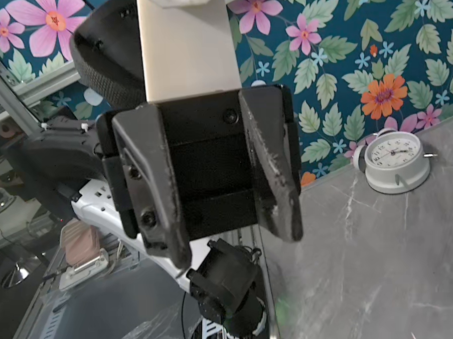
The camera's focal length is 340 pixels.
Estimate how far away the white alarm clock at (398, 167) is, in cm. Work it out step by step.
True span ≈ 12.9 cm
Edge pixels: (376, 133), (412, 189)
Span in pixels = √((412 - 376)² + (189 - 133)²) = 67 px
Distance from the camera = focal length × true span / span in pixels = 340 × 12.9 / 67 = 65.5 cm
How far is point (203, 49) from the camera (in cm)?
16.3
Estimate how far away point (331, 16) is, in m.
0.643
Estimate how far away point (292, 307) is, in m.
0.526
